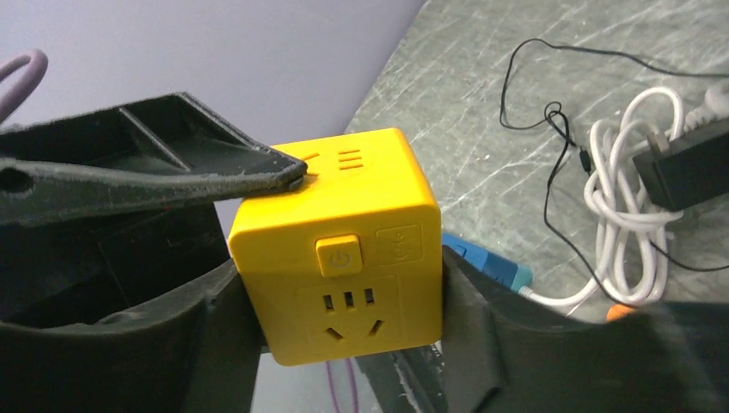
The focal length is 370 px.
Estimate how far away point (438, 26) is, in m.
0.596
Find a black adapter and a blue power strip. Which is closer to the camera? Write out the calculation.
Black adapter: pixel (682, 167), depth: about 26.8 cm
Blue power strip: pixel (510, 273), depth: about 36.2 cm
Depths: 26.8 < 36.2
Closer: black adapter
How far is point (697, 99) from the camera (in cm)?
32.0
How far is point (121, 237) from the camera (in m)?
0.152
